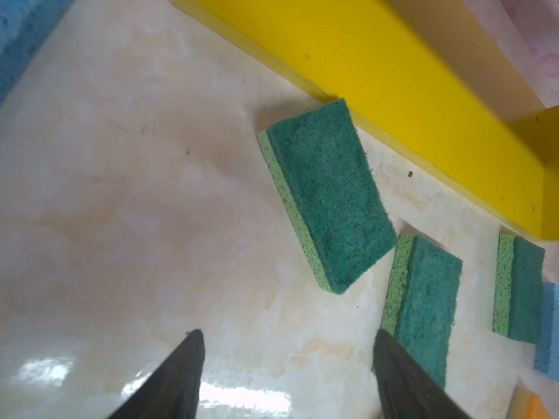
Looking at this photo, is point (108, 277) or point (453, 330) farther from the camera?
point (453, 330)

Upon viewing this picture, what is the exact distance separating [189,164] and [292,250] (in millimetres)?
88

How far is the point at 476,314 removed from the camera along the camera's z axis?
0.866 feet

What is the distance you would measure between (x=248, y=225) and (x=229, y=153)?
0.150 feet

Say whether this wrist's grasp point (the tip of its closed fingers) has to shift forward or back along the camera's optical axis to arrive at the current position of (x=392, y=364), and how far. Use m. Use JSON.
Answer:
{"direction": "back", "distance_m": 0.019}

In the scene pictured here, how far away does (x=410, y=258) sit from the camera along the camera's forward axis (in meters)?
0.200

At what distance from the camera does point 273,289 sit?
162mm

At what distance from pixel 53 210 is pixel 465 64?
384 mm

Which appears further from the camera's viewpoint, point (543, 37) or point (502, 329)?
point (543, 37)

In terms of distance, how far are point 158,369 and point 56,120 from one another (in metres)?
0.122

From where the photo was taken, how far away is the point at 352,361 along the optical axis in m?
0.186

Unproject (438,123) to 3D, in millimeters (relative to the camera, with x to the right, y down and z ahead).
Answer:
(161, -82, 232)

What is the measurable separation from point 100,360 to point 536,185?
511 mm

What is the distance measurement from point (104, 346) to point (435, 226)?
0.283 m

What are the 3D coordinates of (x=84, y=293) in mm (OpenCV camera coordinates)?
(-96, 39, 119)

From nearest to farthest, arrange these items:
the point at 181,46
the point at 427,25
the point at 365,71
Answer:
the point at 181,46 → the point at 365,71 → the point at 427,25

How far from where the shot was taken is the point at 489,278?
0.919 feet

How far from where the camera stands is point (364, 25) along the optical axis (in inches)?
7.71

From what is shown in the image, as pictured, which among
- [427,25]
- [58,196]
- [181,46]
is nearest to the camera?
[58,196]

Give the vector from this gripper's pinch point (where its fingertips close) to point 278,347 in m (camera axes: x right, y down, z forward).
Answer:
(-0.003, 0.038, 0.066)

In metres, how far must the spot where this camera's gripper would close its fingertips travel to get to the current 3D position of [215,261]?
0.070

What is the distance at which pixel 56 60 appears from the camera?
12.0 centimetres

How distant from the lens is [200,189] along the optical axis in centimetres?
14.5

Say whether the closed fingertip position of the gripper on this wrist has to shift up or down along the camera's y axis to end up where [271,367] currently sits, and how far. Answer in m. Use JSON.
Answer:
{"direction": "down", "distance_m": 0.048}

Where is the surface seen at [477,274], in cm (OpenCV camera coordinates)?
(23.5, 7.2, 26.9)

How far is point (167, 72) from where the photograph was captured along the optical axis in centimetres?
14.1

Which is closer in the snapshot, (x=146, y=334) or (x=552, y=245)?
(x=146, y=334)
